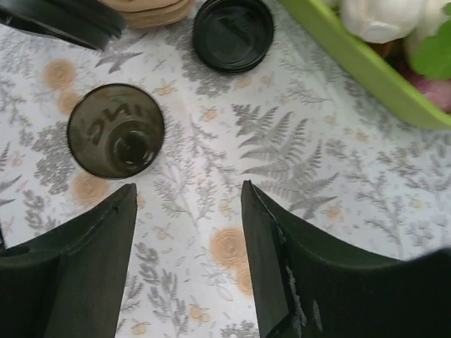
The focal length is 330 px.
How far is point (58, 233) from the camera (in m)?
0.09
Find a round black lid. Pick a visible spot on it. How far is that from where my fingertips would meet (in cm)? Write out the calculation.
Where the fingertips would meet: pixel (189, 191), depth ≈ 14.9 cm
Round black lid: pixel (234, 23), depth ≈ 38.0 cm
Ahead = object depth − fingertip depth = 38.0 − 14.9 = 23.1 cm
Right of the fingertips ≈ 5.0 cm
Down from the fingertips ≈ -16.3 cm
Distance = √(ahead² + right² + down²) = √(23.1² + 5.0² + (-16.3)²) = 28.7 cm
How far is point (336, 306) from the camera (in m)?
0.05
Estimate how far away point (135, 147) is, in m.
0.37
